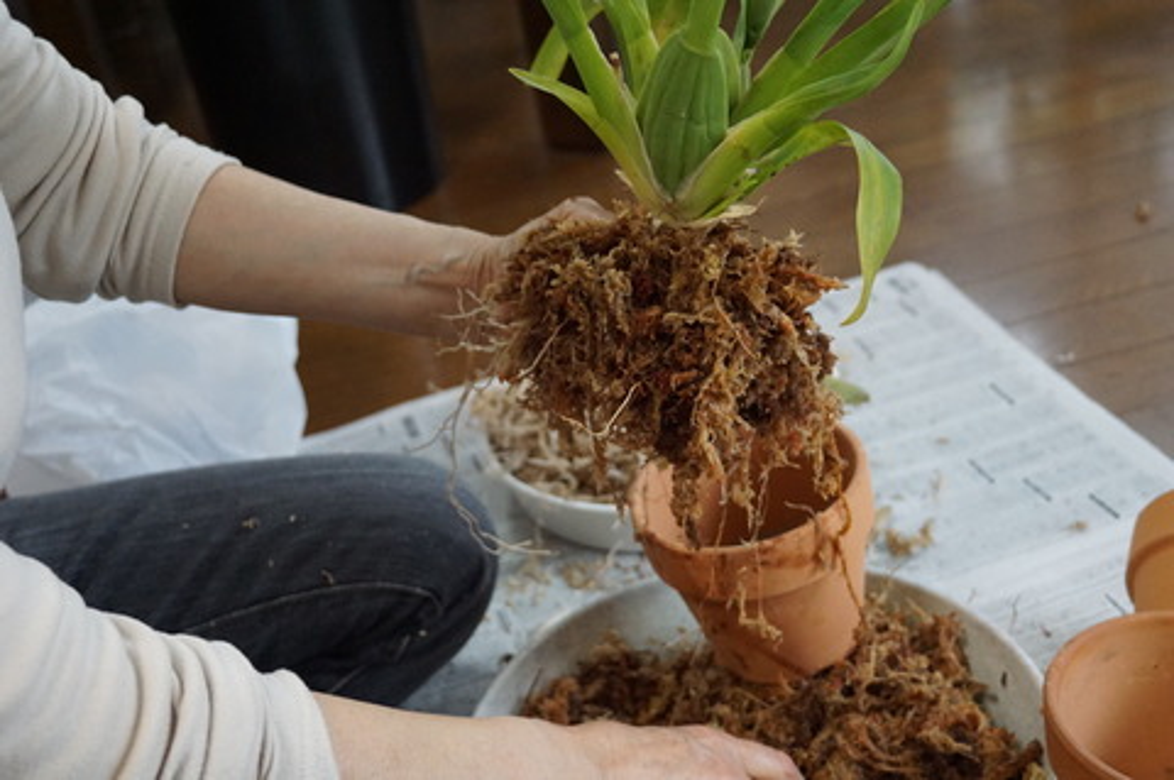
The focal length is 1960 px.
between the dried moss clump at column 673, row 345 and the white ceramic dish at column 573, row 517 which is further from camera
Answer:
white ceramic dish
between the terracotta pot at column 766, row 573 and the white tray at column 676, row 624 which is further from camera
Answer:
white tray
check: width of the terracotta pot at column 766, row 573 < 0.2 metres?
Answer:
Yep.
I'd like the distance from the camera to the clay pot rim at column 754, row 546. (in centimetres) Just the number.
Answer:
94.5
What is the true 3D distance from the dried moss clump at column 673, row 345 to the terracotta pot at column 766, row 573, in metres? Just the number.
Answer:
0.135
